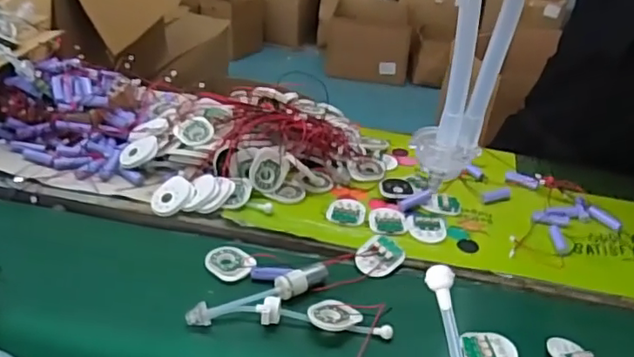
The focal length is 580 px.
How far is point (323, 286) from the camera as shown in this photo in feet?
2.228

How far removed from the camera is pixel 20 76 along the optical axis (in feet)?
2.950

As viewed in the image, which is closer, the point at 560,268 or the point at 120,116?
the point at 560,268

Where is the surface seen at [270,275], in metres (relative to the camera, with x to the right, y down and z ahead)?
(-0.054, 0.113, 0.676)

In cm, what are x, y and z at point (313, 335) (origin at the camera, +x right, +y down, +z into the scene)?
(-0.3, 16.9, 62.2)

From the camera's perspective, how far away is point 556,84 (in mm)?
1087

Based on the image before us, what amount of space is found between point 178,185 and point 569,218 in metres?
0.548

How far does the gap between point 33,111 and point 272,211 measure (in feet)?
1.349

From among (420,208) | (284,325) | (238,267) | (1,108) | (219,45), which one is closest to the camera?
(284,325)

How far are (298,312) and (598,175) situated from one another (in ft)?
2.115

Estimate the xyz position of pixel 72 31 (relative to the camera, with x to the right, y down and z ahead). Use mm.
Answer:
(-583, -350, 1439)

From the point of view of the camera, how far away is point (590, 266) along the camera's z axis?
0.735 m

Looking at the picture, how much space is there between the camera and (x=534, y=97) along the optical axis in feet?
3.732

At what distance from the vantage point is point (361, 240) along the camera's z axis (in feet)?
2.443

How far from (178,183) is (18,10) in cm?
50.8

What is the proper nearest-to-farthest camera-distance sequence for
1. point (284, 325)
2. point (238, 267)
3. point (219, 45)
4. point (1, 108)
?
point (284, 325), point (238, 267), point (1, 108), point (219, 45)

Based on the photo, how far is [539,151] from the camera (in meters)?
1.121

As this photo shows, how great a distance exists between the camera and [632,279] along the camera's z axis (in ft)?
2.369

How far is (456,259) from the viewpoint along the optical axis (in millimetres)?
731

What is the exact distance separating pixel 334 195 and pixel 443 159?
26.18 inches

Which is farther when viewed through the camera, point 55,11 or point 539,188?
point 55,11

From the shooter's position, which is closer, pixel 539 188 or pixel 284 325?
pixel 284 325

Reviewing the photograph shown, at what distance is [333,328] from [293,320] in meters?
0.050
